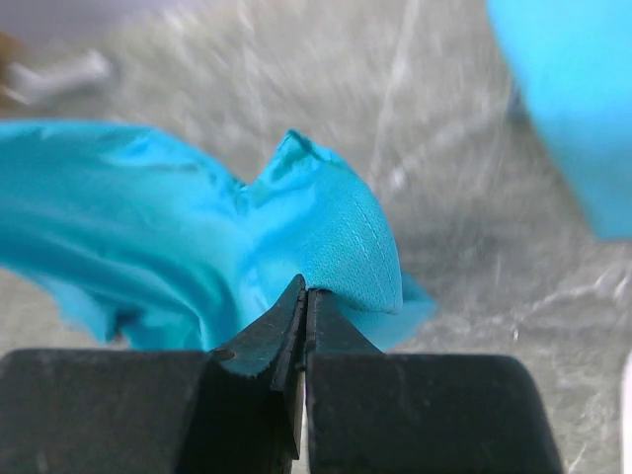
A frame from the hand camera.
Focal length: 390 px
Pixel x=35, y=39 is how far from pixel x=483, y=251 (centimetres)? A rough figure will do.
About 70 centimetres

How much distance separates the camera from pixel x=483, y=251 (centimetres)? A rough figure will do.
About 36 centimetres

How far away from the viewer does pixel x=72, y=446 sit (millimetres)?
About 29 millimetres

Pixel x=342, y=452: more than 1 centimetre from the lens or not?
Yes

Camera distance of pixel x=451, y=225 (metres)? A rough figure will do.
About 0.38 metres

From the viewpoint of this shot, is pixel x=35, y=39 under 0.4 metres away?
No

